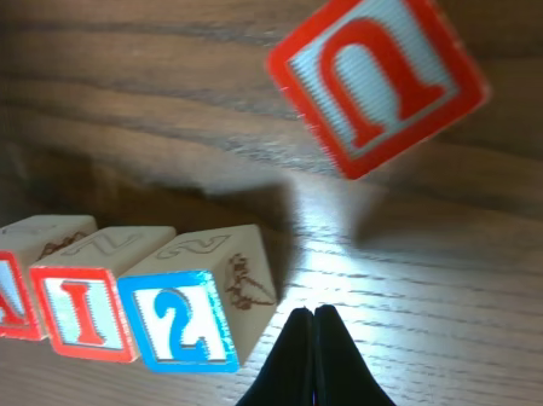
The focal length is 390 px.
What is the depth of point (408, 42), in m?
0.07
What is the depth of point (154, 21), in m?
0.11
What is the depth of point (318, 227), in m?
0.12
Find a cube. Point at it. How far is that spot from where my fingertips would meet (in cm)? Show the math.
Where the fingertips would meet: at (307, 338), depth ≈ 9.5 cm
Cube: at (74, 274), depth ≈ 10.5 cm
Forward = object depth − fingertip depth = 10.5 − 9.5 = 1.0 cm
Right of the fingertips ≈ -6.3 cm
Down from the fingertips ≈ -1.3 cm
Distance = √(forward² + right² + down²) = √(1.0² + (-6.3)² + (-1.3)²) = 6.5 cm
